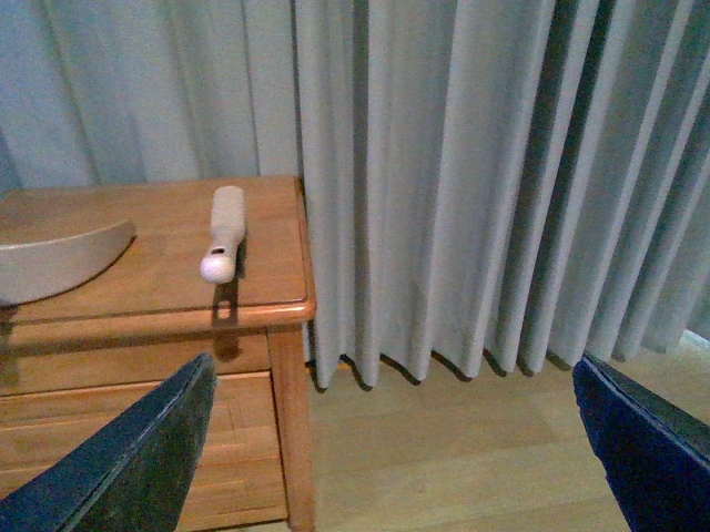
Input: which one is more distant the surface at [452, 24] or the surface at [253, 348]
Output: the surface at [452, 24]
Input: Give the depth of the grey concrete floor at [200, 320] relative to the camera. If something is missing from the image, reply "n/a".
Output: n/a
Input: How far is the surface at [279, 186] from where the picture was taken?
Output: 29 in
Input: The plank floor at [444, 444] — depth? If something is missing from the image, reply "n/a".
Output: 34 in
